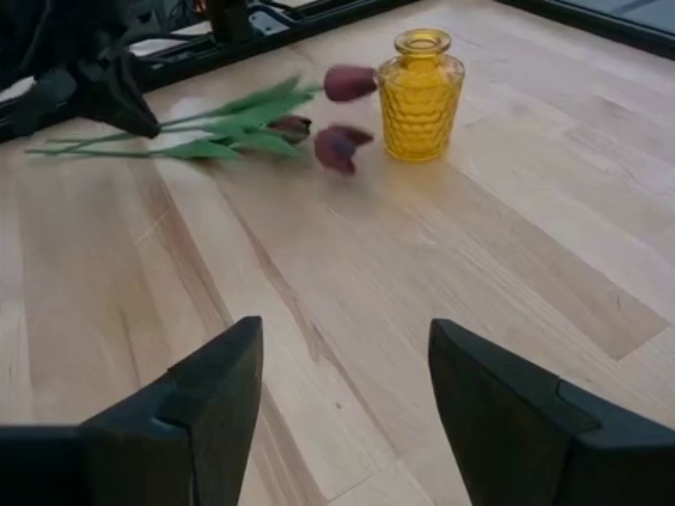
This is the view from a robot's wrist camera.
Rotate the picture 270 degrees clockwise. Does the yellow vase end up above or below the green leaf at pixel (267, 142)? above
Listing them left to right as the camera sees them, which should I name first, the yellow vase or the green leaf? the green leaf
